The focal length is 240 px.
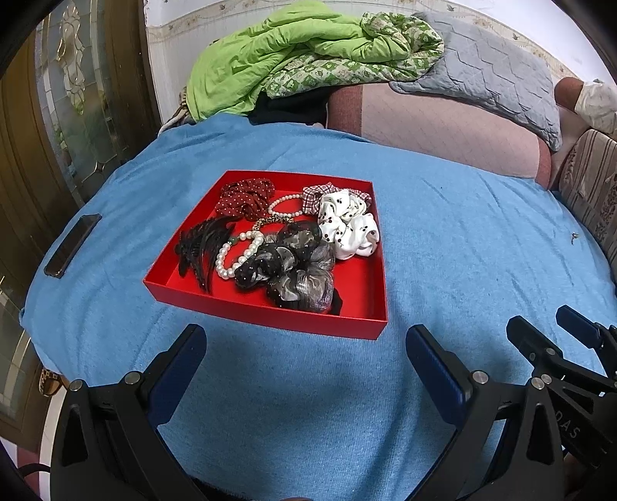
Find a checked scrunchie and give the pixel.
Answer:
(314,195)

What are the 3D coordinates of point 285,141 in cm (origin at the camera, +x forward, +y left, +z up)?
(52.9, 5.3, 28.4)

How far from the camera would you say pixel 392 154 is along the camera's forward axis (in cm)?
51.4

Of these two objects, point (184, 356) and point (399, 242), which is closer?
point (184, 356)

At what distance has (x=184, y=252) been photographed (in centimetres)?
21.9

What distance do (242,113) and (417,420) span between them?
796 mm

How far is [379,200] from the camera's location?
0.37 metres

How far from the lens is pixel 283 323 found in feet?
0.66

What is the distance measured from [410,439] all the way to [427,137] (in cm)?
67.9

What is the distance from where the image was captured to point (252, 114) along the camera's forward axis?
24.52 inches

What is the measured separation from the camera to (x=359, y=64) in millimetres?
479

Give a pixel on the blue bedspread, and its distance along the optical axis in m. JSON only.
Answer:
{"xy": [463, 239], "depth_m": 0.305}

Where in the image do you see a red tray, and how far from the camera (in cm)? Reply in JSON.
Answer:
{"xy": [270, 312], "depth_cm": 19.3}

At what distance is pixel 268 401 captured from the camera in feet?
0.54

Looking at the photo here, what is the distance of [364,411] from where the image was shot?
0.16 meters

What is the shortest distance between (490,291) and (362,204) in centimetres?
20.5

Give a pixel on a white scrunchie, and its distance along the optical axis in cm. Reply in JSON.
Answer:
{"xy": [349, 227], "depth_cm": 24.8}

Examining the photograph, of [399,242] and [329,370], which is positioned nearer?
[329,370]

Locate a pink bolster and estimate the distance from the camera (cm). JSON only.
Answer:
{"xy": [444, 127], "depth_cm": 50.7}

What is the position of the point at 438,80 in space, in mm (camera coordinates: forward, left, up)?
(431, -356, 479)

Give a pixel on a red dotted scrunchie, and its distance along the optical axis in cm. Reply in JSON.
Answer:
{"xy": [243, 199], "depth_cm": 29.9}

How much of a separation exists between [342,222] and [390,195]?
0.17 meters

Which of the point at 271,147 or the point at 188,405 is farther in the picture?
the point at 271,147
